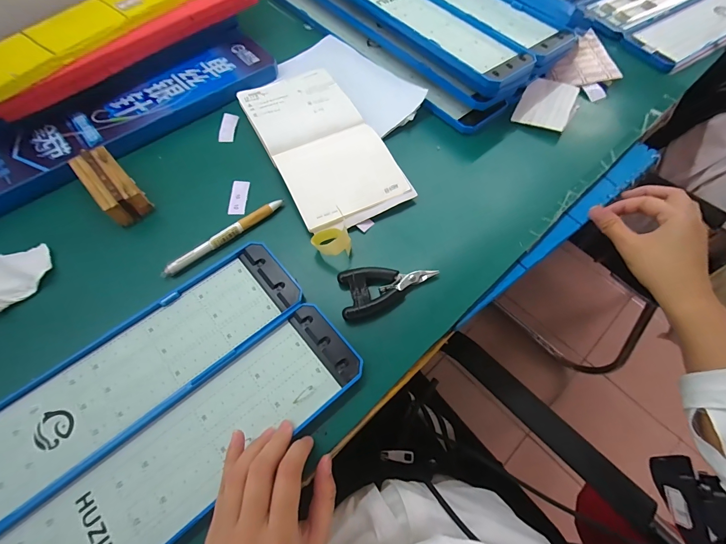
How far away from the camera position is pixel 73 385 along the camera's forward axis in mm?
287

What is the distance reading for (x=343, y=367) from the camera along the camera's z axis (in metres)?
0.298

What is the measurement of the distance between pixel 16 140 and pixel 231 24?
1.045 ft

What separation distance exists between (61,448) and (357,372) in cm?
24.6

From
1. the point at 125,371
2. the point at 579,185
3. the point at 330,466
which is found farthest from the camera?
the point at 579,185

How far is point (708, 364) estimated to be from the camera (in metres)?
0.303

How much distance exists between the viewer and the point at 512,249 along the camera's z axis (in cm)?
35.0

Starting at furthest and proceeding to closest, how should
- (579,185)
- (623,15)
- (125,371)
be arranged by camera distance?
(623,15) > (579,185) > (125,371)

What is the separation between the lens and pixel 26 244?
0.342 metres

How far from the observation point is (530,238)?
35.5 centimetres

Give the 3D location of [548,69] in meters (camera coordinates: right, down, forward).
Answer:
(0.264, -0.288, 0.488)

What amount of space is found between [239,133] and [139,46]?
149 millimetres

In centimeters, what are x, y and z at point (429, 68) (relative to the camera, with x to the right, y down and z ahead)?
(9.0, -27.4, 46.1)

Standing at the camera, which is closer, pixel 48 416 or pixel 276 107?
pixel 48 416

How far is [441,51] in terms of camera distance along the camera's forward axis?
0.431 m

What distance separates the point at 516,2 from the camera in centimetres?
49.7

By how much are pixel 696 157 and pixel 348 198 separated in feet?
2.099

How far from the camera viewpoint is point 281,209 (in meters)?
0.390

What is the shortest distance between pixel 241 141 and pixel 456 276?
1.017 feet

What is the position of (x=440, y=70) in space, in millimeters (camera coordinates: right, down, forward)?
(102, -266, 453)

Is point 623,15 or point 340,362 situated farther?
point 623,15

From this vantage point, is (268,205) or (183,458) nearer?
(183,458)

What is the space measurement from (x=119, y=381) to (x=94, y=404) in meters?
0.024
